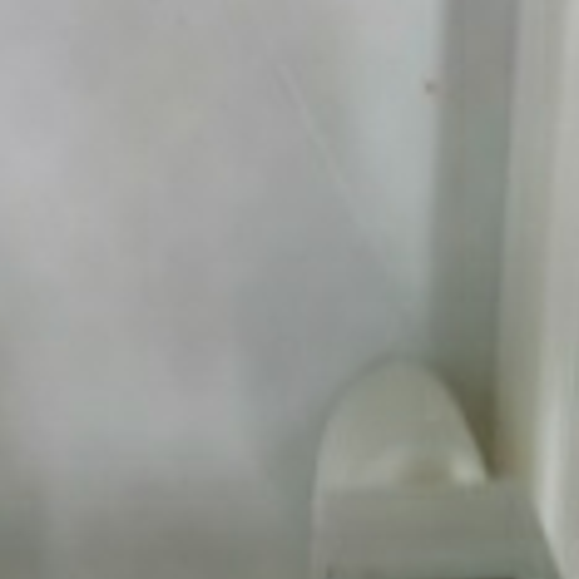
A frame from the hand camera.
Question: I want to know how far the spot at pixel <304, 551> is from the camera.
Answer: I'd estimate 15.2 centimetres.

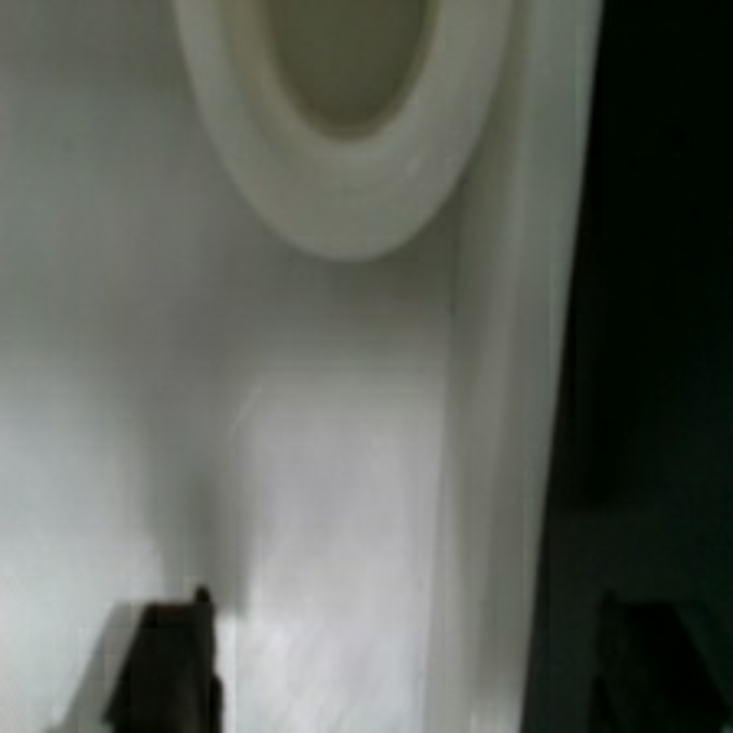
Question: I want to know how far the spot at pixel <31, 463> is from the camera.
Answer: I'd estimate 8.6 centimetres.

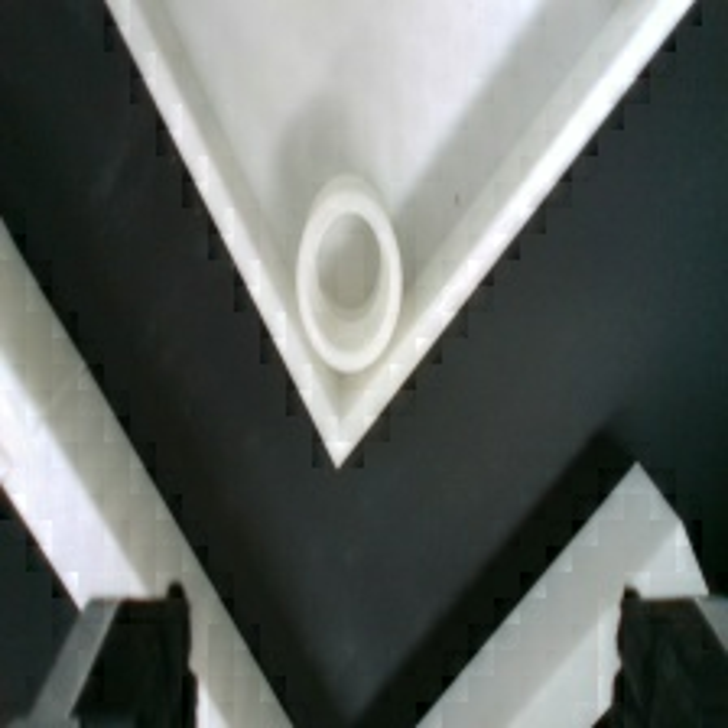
Question: I want to know how far the spot at pixel <414, 316> is from the camera.
Answer: I'd estimate 16.4 centimetres.

